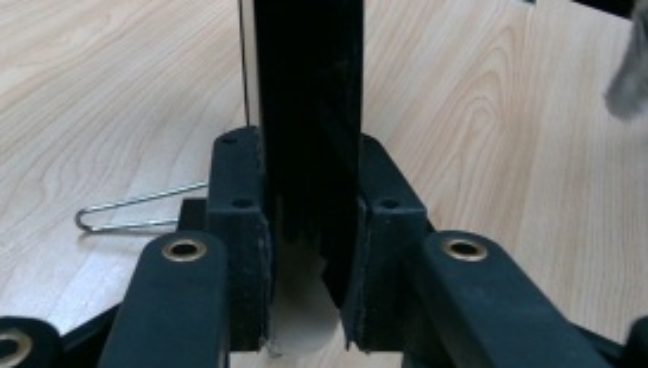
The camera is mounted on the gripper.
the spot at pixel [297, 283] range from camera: 3.7 in
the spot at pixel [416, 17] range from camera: 16.0 in
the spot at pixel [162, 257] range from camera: 2.9 in
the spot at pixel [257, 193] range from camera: 3.5 in
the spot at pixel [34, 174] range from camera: 8.5 in
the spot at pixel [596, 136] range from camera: 13.4 in
